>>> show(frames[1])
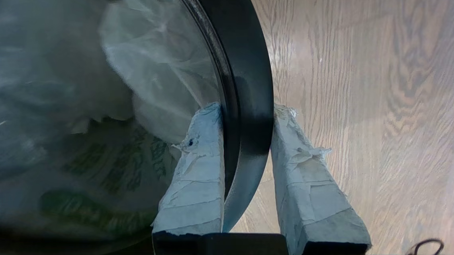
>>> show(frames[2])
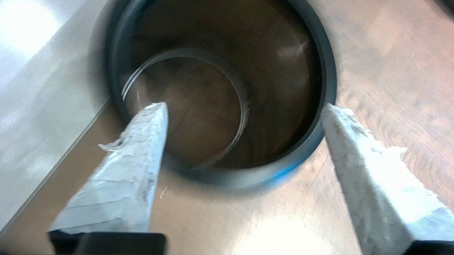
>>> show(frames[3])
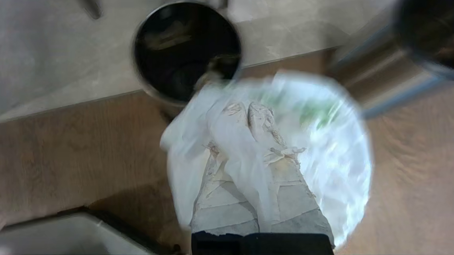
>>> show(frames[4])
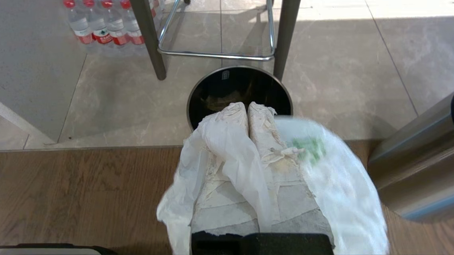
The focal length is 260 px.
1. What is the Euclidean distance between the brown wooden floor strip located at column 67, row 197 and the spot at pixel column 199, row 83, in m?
0.516
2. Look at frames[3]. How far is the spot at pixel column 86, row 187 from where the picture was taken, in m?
0.698
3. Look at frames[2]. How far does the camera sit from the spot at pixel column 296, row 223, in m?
0.562
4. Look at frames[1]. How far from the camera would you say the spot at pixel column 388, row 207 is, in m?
0.788
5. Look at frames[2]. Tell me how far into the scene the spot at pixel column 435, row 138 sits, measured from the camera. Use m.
0.687
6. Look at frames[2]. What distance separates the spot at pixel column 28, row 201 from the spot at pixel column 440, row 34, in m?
1.049
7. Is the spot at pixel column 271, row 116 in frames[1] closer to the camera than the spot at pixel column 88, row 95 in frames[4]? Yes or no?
Yes
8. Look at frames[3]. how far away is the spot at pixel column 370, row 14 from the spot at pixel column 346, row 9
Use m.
0.079
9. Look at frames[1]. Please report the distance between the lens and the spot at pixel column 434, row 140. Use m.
0.702
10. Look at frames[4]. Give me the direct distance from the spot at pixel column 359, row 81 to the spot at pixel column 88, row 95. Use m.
0.935
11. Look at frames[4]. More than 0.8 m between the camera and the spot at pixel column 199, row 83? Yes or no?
No
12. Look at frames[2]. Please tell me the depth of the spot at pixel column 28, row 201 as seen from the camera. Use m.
0.442
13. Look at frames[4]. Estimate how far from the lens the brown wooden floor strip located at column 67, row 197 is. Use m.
0.711
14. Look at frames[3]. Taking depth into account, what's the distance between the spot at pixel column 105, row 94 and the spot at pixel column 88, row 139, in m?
0.137
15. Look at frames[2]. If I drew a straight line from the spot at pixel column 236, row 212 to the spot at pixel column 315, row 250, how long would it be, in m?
0.206
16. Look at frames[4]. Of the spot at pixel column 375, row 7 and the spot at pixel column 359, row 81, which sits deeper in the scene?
spot at pixel column 375, row 7
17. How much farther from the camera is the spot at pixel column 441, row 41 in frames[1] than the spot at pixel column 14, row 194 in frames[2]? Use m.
0.128
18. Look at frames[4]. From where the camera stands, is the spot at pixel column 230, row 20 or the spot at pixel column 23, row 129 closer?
spot at pixel column 23, row 129
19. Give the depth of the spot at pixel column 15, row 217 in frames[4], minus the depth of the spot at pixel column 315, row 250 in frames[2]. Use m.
0.115
